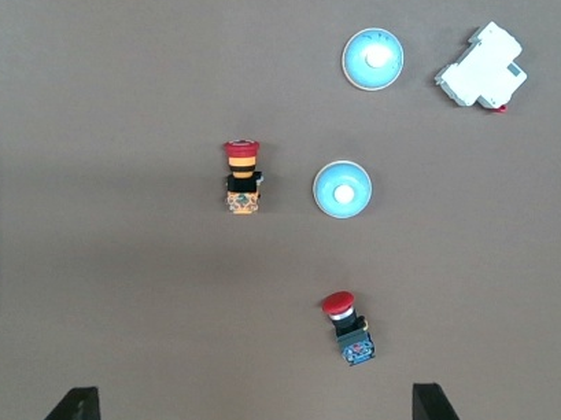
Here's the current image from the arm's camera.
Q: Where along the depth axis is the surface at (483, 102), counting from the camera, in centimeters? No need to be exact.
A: About 55 centimeters
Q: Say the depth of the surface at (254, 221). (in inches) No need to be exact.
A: About 24 inches
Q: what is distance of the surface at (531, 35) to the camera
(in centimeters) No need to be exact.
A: About 55 centimeters
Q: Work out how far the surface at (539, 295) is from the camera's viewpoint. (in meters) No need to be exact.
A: About 0.61 meters
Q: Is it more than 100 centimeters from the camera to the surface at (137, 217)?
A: No
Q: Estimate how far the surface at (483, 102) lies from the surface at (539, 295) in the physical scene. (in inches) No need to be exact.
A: About 9 inches
